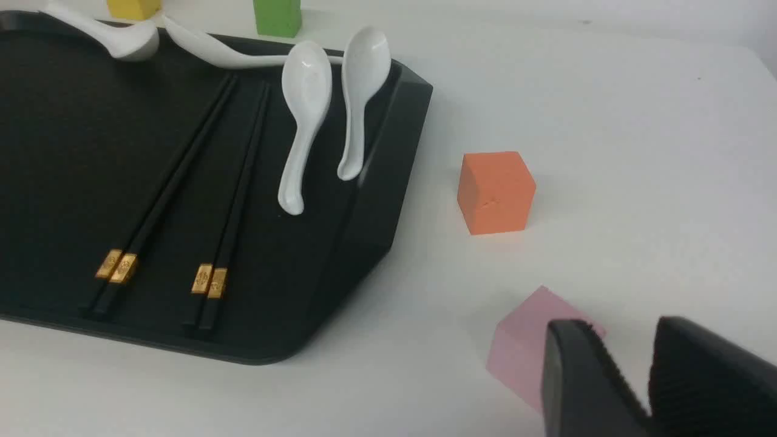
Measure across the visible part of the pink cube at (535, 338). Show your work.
Actual size ≈ 4.9 cm
Edges: (509, 387), (558, 296)
Size in the image = √((558 − 509)² + (387 − 296)²) = 103 px
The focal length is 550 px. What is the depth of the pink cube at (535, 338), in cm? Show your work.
Distance from the camera = focal length × actual size / size in the image = 550 × 4.9 / 103 = 26.2 cm
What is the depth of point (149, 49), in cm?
42.8
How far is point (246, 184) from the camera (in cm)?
34.2
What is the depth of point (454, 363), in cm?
26.9
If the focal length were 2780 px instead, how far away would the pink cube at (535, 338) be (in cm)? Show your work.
Distance from the camera = focal length × actual size / size in the image = 2780 × 4.9 / 103 = 132.3 cm
